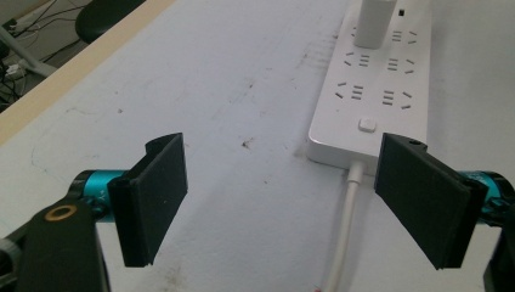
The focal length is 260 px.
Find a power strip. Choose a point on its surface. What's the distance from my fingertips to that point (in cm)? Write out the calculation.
Where the fingertips would meet: pixel (280, 163), depth ≈ 11.4 cm
Power strip: pixel (372, 100), depth ≈ 22.2 cm
Forward = object depth − fingertip depth = 22.2 − 11.4 = 10.8 cm
Right of the fingertips ≈ 8.7 cm
Down from the fingertips ≈ -4.6 cm
Total distance = √(forward² + right² + down²) = √(10.8² + 8.7² + (-4.6)²) = 14.6 cm
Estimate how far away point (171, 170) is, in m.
0.10
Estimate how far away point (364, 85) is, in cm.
23.3
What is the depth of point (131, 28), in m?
0.39
